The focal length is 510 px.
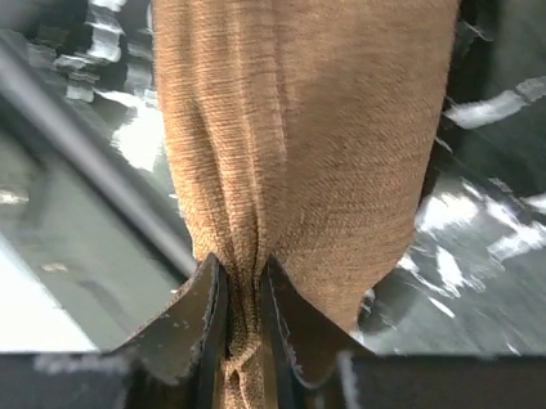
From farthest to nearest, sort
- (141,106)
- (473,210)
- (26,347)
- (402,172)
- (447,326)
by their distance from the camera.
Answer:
(26,347) → (141,106) → (447,326) → (473,210) → (402,172)

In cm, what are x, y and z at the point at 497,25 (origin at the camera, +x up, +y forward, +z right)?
(4.9, 13.7, 6.1)

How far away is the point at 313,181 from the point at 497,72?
65 millimetres

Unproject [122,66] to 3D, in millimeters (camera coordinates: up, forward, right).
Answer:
(62, 221, -67)

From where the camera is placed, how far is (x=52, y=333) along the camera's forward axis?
14.68 inches

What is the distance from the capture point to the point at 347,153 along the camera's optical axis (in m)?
0.12

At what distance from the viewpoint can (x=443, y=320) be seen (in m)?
0.18

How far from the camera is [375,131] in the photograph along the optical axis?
12.4 centimetres

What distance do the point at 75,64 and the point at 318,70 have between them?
0.17 metres

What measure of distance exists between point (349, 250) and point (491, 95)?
2.43 inches

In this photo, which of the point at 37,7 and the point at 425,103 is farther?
the point at 37,7

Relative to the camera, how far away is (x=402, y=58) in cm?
12.0

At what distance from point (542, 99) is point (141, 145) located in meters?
0.17

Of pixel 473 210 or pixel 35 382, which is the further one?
pixel 473 210

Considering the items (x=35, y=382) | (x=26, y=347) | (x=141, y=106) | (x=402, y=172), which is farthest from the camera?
(x=26, y=347)

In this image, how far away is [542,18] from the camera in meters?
0.13

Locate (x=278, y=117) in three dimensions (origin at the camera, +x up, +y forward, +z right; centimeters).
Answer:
(2.0, 11.5, 0.1)

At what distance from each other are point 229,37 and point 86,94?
0.16 metres

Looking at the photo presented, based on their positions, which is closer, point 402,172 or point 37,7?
point 402,172

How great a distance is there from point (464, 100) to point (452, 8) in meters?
0.04

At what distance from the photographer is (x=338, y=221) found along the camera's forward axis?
0.13 m

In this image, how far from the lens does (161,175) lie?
237 millimetres

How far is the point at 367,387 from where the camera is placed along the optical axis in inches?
1.39
